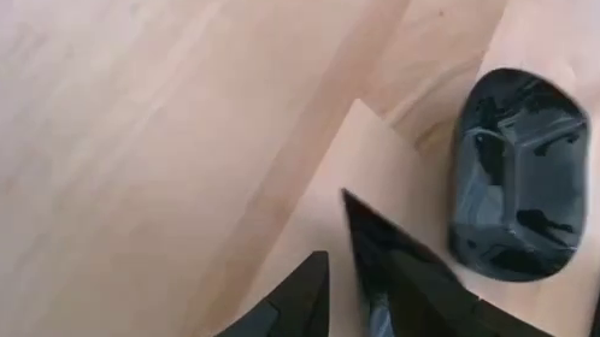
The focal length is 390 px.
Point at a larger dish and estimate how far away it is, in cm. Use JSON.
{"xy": [519, 175], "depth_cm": 15.6}
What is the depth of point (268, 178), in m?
0.121
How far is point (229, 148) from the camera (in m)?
0.115
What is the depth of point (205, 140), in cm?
11.1
